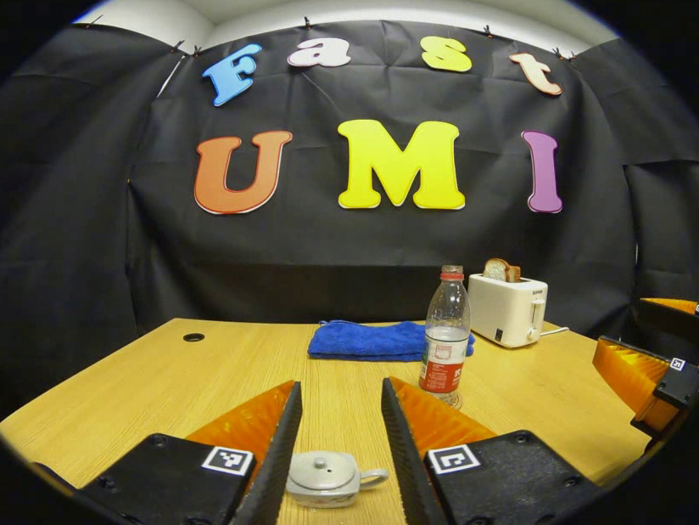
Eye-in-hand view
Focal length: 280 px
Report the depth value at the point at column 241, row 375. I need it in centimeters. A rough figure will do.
Depth: 41 centimeters.

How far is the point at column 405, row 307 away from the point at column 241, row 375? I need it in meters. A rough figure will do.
Roughly 0.49 meters in a straight line.

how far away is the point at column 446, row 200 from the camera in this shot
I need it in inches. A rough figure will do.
Depth: 28 inches.

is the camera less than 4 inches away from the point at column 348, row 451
no

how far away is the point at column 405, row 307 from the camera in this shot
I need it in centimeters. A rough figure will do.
I'd estimate 74 centimeters.

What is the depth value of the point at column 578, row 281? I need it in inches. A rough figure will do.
The camera is 25 inches from the point at column 578, row 281.

